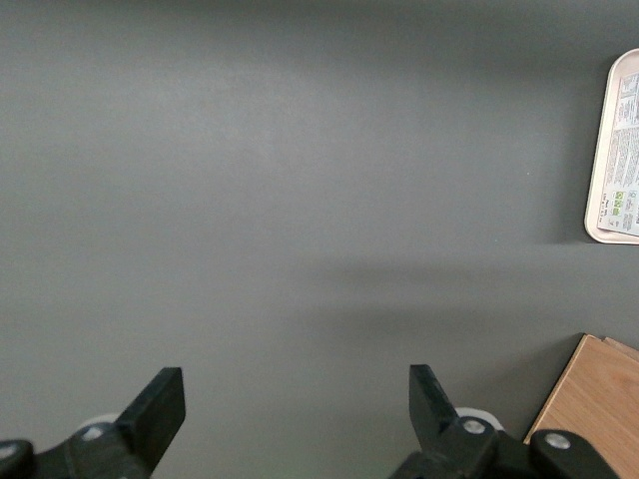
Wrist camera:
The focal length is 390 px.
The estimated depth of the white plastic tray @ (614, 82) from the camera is 0.520 meters.
